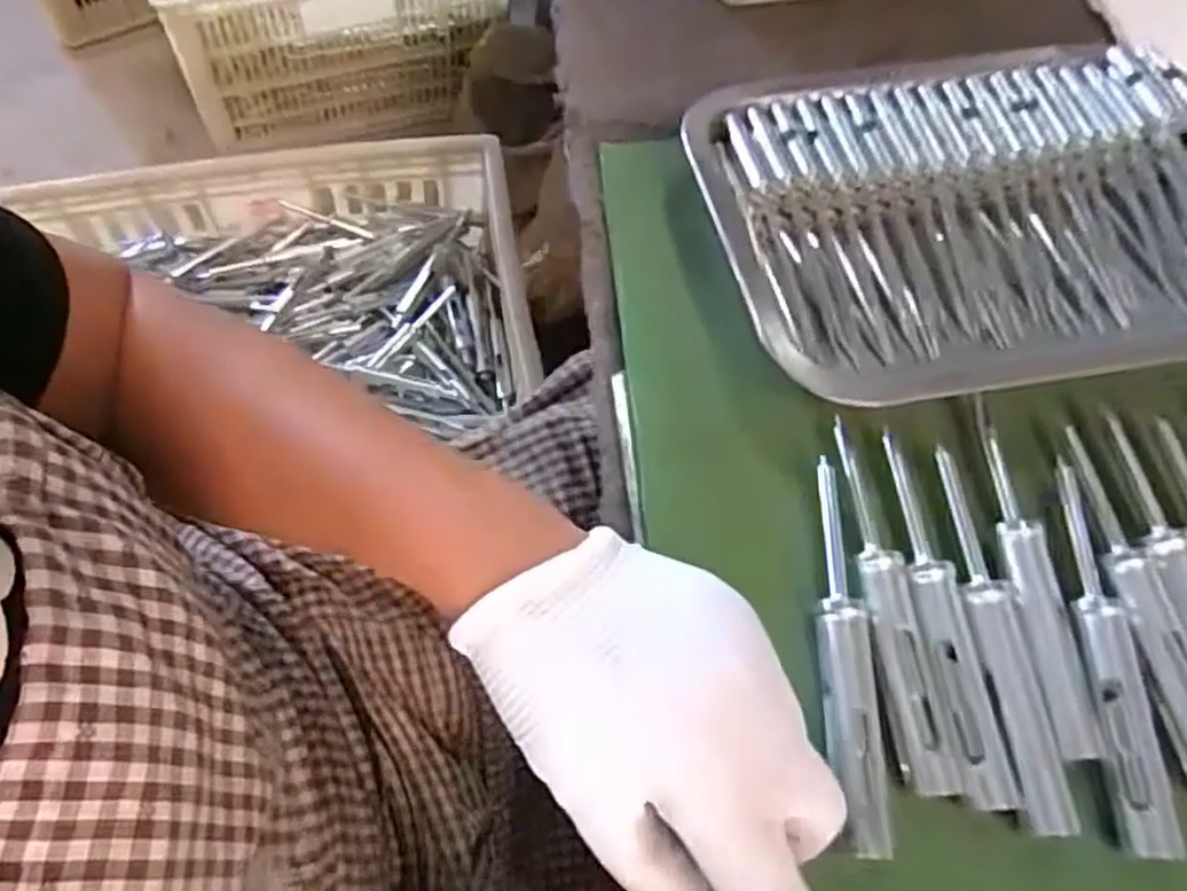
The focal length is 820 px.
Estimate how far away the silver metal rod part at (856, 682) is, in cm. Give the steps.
Endpoints: (820, 456), (879, 860)
Actual size ~ 15.2 cm
Apparent size = sqrt((879 - 820)**2 + (860 - 456)**2) = 408 px
Distance from the camera = focal length * actual size / apparent size = 820 * 15.2 / 408 = 30.5 cm
